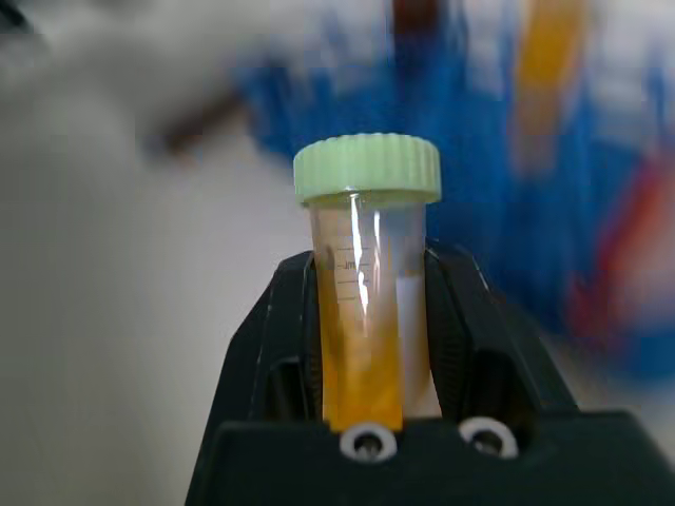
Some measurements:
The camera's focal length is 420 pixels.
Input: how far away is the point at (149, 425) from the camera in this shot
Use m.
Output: Looking through the camera, the point at (149, 425) is about 0.159 m away.
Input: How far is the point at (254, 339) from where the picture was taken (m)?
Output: The point at (254, 339) lies at roughly 0.069 m from the camera.
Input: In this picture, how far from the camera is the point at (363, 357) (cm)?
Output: In this image, the depth of the point at (363, 357) is roughly 8.6 cm.
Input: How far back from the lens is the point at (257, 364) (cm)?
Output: The distance from the camera to the point at (257, 364) is 6.4 cm.
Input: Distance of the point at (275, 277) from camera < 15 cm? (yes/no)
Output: yes
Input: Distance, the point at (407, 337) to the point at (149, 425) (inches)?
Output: Measured in 3D, the distance from the point at (407, 337) to the point at (149, 425) is 4.8 in.
